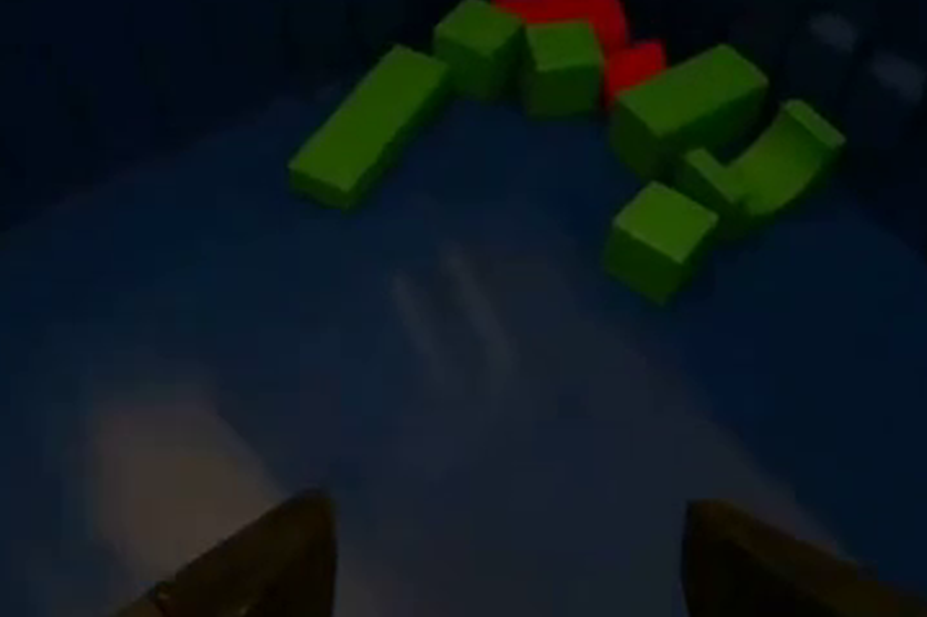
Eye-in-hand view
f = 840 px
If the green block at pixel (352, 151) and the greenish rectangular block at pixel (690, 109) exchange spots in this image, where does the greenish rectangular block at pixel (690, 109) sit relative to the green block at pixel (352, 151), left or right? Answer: left
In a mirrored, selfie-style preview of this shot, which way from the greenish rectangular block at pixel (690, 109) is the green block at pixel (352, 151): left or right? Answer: right
